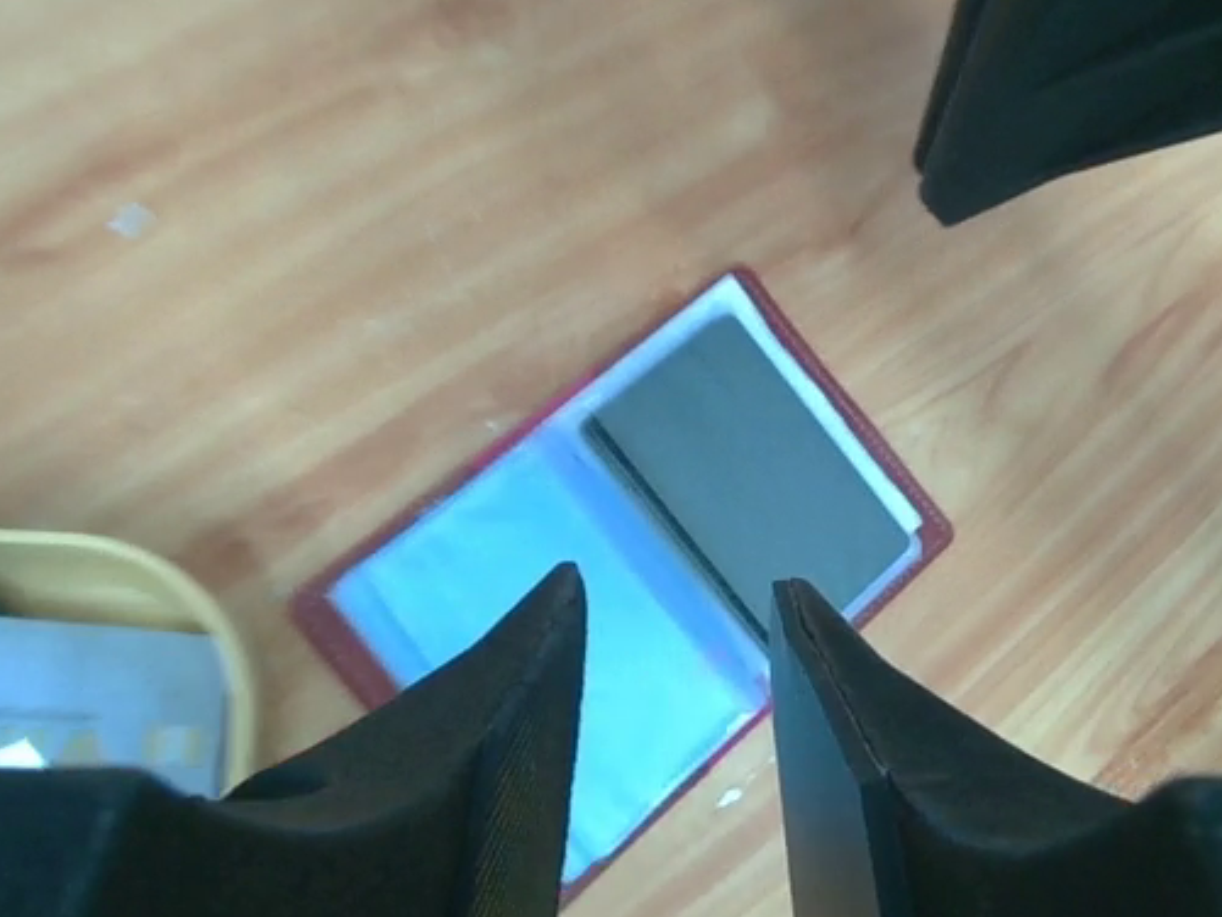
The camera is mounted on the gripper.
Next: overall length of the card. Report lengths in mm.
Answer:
Maybe 84 mm.
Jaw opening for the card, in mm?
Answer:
Somewhere near 52 mm.
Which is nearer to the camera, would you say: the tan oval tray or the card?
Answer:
the tan oval tray
